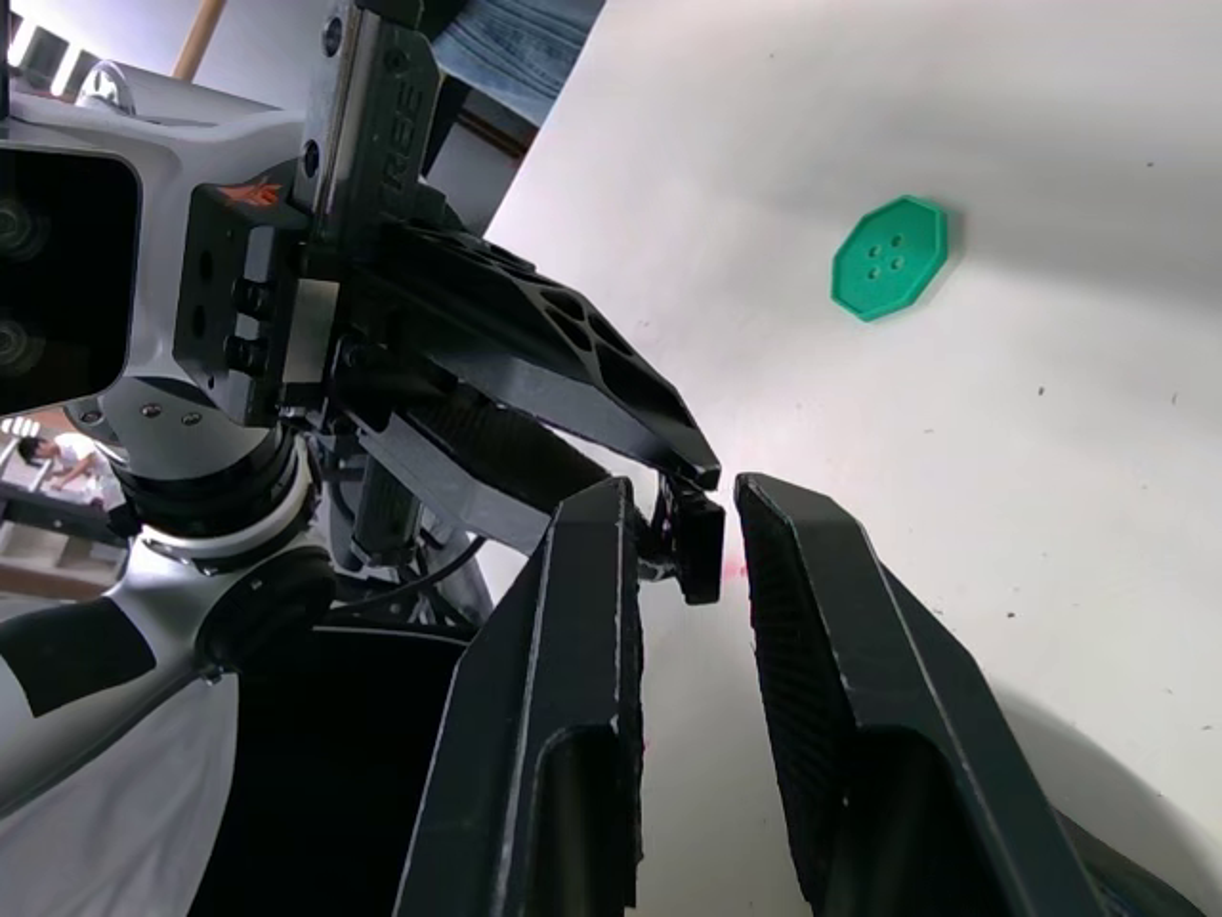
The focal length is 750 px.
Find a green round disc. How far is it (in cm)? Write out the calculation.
Pixel: (892, 258)
Edges: (852, 312), (930, 202)
Span in the image = sqrt((930 - 852)^2 + (312 - 202)^2) = 135 px
Physical span: about 4.5 cm
Distance from the camera = focal length * physical span / span in the image = 750 * 4.5 / 135 = 25.0 cm
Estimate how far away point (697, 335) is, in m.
0.351
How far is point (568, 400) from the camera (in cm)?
11.1
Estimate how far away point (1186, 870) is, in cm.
15.1
